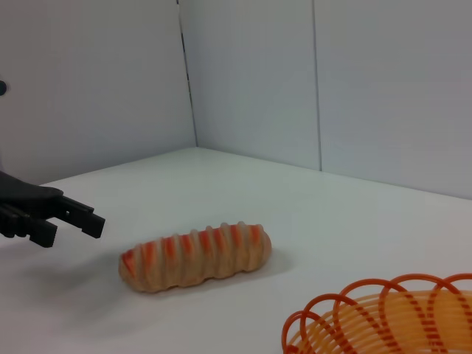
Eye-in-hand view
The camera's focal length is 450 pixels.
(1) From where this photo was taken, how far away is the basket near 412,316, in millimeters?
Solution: About 290 mm.
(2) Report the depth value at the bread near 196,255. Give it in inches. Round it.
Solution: Its depth is about 16 in.
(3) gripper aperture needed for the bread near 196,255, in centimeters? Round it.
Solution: Probably around 5 cm.
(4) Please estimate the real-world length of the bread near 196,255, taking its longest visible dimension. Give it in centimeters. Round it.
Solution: It's about 15 cm long.
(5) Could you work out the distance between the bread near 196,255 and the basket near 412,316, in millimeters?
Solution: It's about 198 mm.
